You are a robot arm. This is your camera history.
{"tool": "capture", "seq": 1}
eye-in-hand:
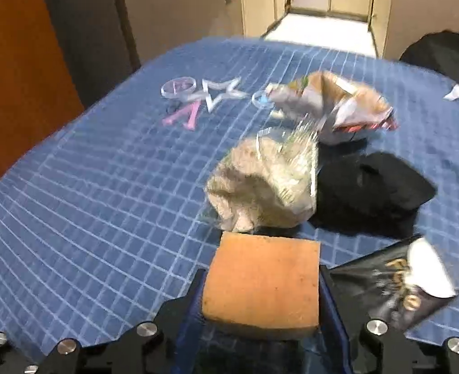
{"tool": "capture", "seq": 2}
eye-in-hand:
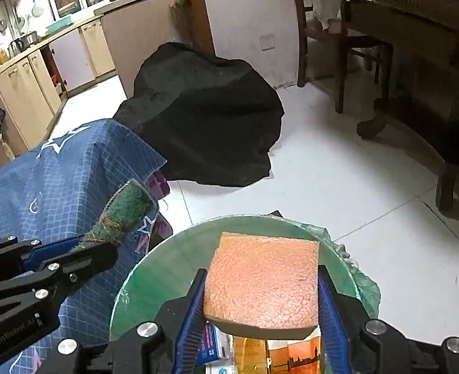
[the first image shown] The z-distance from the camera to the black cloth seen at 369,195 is 13.6 cm.
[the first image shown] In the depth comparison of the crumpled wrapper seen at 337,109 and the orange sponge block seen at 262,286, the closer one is the orange sponge block.
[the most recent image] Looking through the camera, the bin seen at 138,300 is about 27.4 cm away.
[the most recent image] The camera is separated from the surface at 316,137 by 121.3 cm.
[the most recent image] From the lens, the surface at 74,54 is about 250.3 cm away.
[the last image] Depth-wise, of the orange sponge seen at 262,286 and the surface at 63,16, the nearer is the orange sponge seen at 262,286.
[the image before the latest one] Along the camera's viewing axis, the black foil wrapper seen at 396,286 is 10.9 cm out.
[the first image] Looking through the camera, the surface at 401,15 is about 103.0 cm away.
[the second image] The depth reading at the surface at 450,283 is 58.2 cm.
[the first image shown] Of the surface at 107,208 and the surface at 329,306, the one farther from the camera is the surface at 107,208.
